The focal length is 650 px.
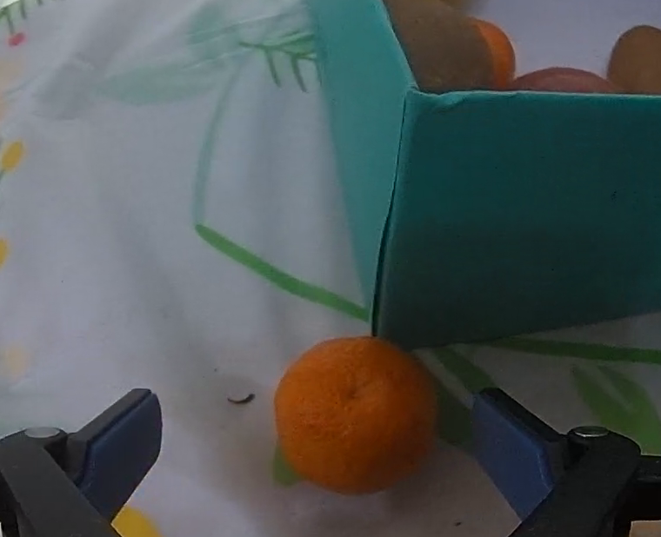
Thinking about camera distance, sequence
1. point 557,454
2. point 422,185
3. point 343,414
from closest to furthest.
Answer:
point 557,454 → point 422,185 → point 343,414

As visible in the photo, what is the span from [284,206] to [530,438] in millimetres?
147

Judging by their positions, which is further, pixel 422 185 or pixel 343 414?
pixel 343 414

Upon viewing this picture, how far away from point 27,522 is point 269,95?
8.72 inches

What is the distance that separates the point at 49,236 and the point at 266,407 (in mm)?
103

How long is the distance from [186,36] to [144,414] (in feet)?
0.702

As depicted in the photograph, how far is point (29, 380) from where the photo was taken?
19.5 centimetres

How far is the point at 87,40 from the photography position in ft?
0.937

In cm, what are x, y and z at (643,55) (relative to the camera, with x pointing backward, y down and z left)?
(-23.8, -8.7, -13.1)

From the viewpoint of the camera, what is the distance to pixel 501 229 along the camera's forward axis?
15.0 centimetres

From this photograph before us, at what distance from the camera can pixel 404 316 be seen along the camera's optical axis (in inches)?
7.27

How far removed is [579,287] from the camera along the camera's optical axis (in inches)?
7.14

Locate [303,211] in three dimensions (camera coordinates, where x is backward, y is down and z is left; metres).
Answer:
(-0.234, -0.021, 0.010)

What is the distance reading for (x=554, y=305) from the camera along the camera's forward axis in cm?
19.0

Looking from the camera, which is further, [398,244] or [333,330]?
[333,330]

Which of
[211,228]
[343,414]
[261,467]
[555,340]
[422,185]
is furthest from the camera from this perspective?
[211,228]

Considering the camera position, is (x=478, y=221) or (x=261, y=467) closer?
(x=478, y=221)

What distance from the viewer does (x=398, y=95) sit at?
120 millimetres

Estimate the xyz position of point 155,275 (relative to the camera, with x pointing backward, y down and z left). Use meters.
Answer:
(-0.218, 0.003, 0.060)

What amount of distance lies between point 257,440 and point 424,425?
53 millimetres

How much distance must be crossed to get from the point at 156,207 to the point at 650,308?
18.2cm

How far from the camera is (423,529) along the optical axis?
174 millimetres

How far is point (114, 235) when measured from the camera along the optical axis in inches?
8.83
